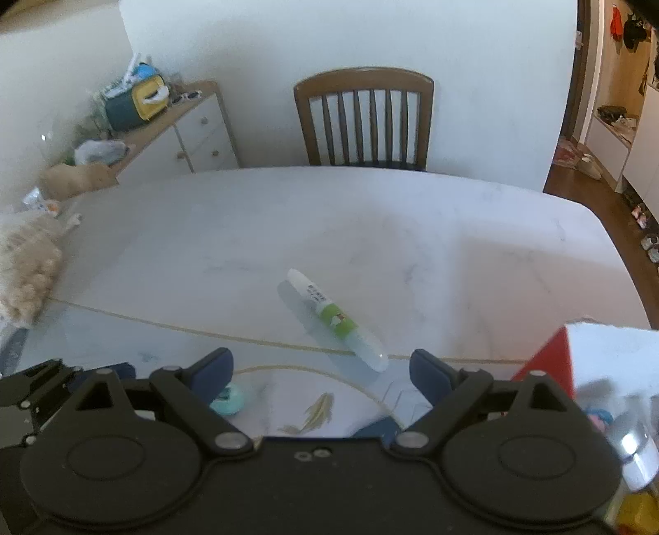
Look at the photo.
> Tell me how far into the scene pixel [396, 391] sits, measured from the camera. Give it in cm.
24.2 centimetres
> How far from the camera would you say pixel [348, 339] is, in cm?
26.5 centimetres
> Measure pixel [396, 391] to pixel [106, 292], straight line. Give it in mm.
399 millimetres
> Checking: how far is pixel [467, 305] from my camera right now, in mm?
284 millimetres
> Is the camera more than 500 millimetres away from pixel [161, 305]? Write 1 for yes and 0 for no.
0
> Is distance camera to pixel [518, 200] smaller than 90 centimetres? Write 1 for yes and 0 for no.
1
